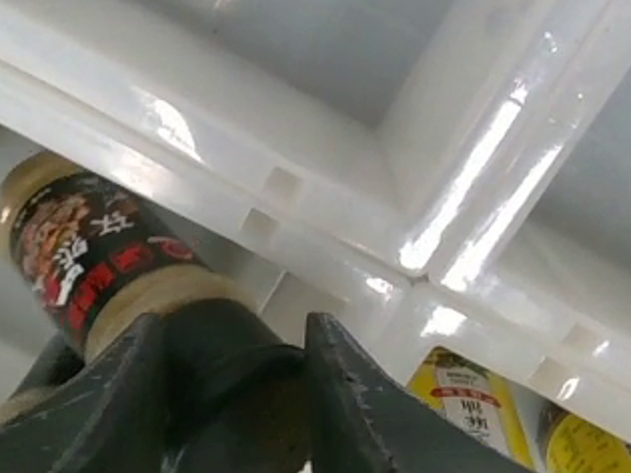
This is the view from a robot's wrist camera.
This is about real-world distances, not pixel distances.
point-to-point distance point (489, 219)–point (581, 283) ... 1.9 inches.
closest to lens, point (581, 271) or point (489, 219) ... Point (489, 219).
point (617, 135) depth estimate ... 9.2 inches.
